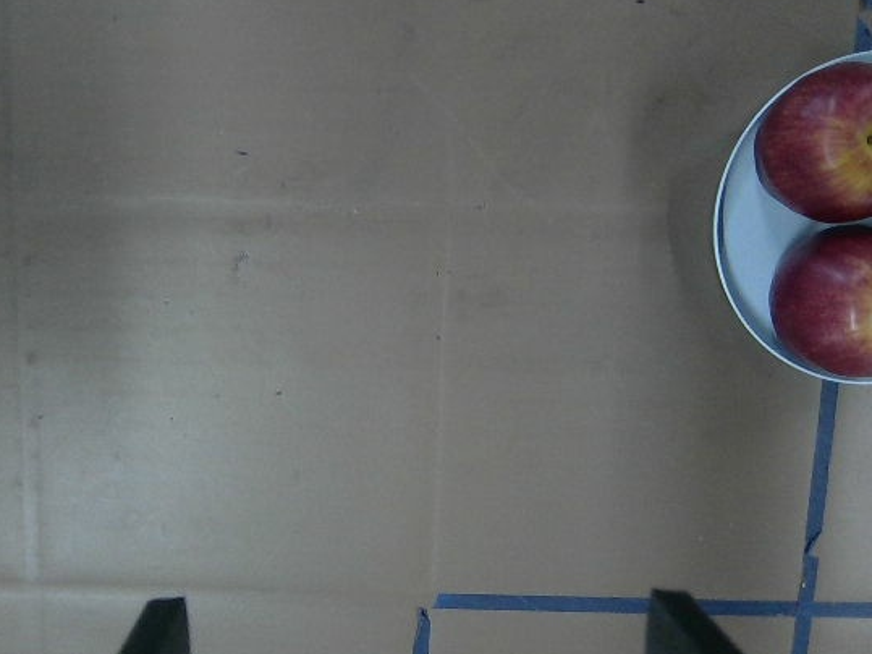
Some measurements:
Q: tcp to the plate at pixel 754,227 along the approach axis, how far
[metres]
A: ~0.276 metres
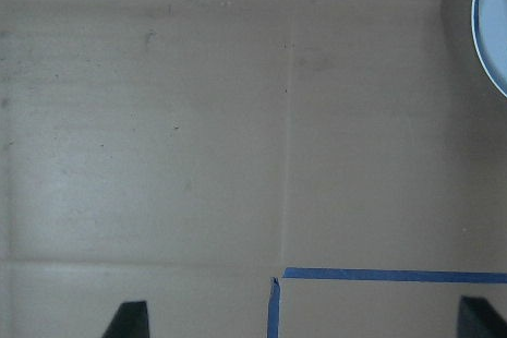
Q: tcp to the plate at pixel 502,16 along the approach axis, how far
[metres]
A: ~0.277 metres
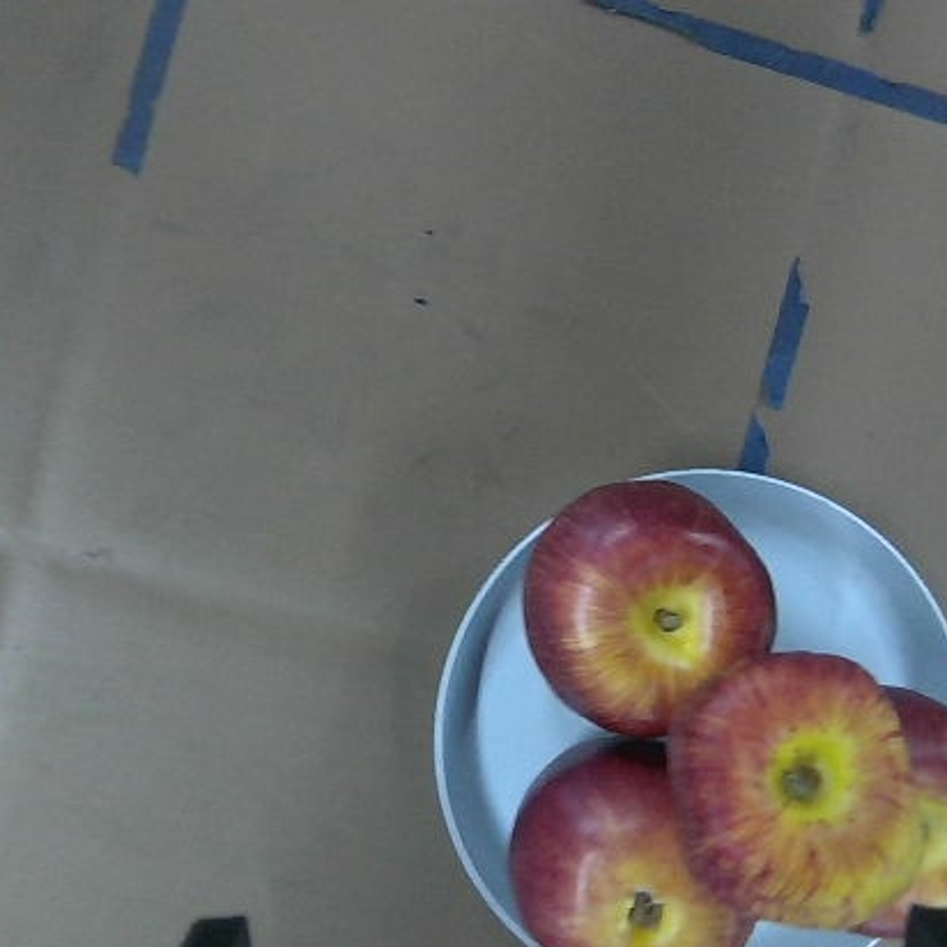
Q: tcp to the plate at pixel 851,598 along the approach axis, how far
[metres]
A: ~0.216 metres
